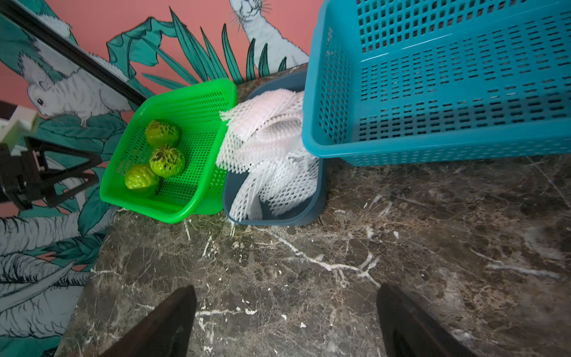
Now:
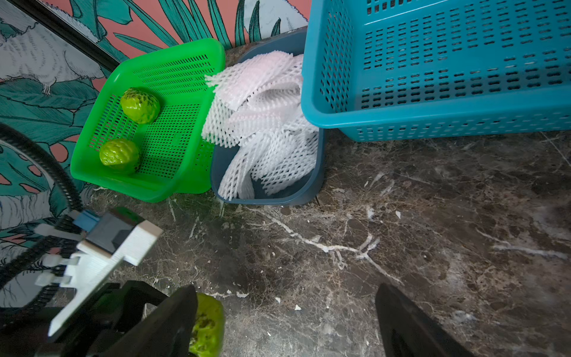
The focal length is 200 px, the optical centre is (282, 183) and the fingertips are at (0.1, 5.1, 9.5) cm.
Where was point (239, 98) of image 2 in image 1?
[248, 131]
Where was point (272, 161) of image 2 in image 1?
[278, 184]
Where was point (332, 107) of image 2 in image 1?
[330, 137]
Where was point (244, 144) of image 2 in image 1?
[253, 170]
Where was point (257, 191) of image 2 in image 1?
[265, 212]
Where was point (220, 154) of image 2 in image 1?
[231, 180]
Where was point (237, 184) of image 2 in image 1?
[246, 206]
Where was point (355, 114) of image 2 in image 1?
[351, 146]
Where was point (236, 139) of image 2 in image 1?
[246, 165]
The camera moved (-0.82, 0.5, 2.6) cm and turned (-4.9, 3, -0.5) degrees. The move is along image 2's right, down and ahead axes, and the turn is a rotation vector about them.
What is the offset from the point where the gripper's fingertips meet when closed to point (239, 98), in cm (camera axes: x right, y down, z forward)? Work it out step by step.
Match in image 1: (248, 131)
Lens distortion: small, but non-square pixels can throw off triangulation
Depth by eye: about 24.5 cm
Right of the camera: about -5.3 cm
Down from the camera: about -9.7 cm
Offset = (right, down, depth) - fingertips = (-5.3, -9.7, 24.5) - (0.1, 5.1, 9.5) = (-5.4, -14.8, 15.0) cm
If I closed now, would that point be between the fingertips? no
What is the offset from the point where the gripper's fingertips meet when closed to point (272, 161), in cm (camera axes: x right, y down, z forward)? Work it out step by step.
Match in image 1: (278, 184)
Lens distortion: small
With the camera's turn undone = (278, 184) rotated by (4.9, -3, 0.5) degrees = (268, 167)
Shift in y = 167 - 161 = 6 px, too small to triangulate
Depth by eye: about 26.2 cm
Right of the camera: about -1.3 cm
Down from the camera: about -2.7 cm
Offset = (right, down, depth) - fingertips = (-1.3, -2.7, 26.2) - (0.1, 5.1, 9.5) = (-1.4, -7.8, 16.7) cm
If I closed now, would that point be between the fingertips? no
